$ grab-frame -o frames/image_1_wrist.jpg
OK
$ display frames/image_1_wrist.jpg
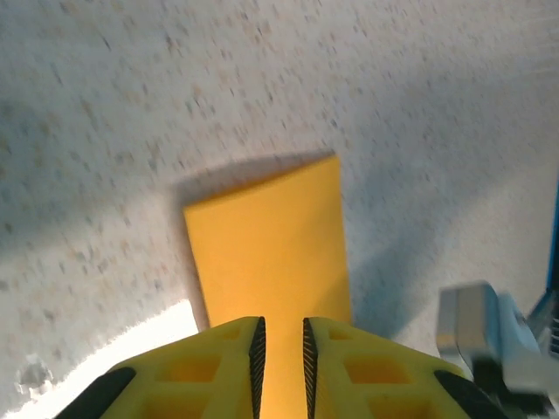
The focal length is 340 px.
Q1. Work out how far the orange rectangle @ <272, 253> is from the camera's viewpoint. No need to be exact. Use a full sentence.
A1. As far as I can tell, the orange rectangle @ <272, 253> is 0.17 m from the camera.

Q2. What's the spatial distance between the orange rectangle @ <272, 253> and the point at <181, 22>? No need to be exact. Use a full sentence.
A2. Measured point to point, the orange rectangle @ <272, 253> and the point at <181, 22> are 0.11 m apart.

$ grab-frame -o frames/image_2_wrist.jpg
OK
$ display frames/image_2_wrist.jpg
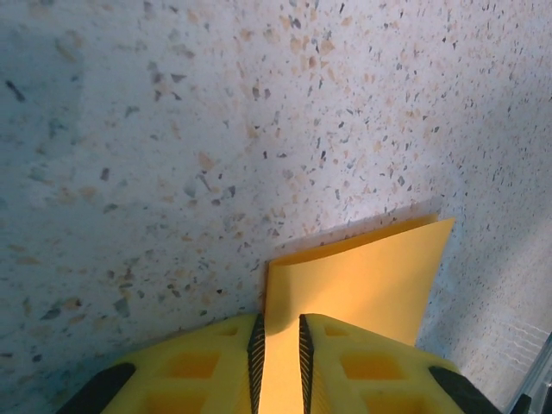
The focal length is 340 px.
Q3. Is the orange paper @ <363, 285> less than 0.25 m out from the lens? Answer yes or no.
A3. Yes.

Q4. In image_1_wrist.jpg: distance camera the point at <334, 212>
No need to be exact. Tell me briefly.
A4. The depth of the point at <334, 212> is 0.19 m.

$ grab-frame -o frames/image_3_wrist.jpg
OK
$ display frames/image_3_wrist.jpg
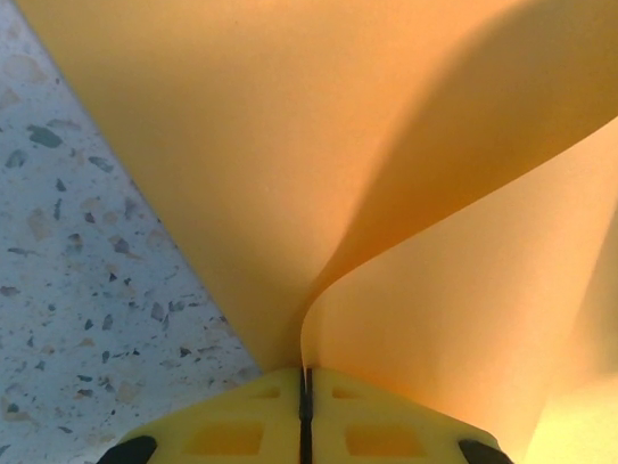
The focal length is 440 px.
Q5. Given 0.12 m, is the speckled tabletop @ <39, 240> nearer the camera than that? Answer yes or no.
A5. Yes.

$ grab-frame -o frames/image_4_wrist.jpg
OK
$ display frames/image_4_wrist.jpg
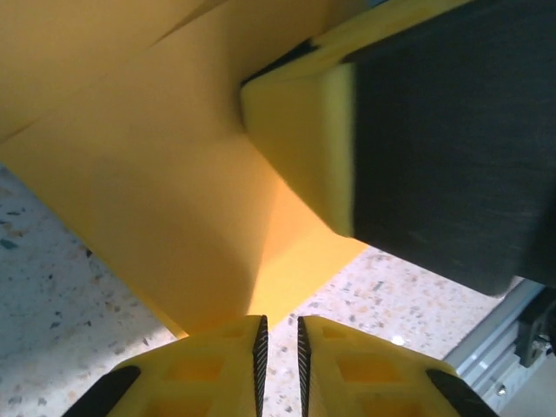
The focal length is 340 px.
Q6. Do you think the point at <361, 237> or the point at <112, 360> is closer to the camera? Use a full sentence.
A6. In the comparison between the point at <361, 237> and the point at <112, 360>, the closer to the camera is the point at <361, 237>.

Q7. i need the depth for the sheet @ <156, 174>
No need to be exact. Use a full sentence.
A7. In camera coordinates, the sheet @ <156, 174> has a depth of 0.08 m.

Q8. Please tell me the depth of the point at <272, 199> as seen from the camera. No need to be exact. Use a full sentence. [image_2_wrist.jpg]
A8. The camera is separated from the point at <272, 199> by 0.09 m.

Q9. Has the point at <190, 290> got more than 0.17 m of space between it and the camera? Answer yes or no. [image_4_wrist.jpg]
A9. No.

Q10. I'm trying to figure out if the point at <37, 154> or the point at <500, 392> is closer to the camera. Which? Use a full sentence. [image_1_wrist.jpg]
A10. For the point at <37, 154> versus the point at <500, 392>, closer to the camera is the point at <37, 154>.

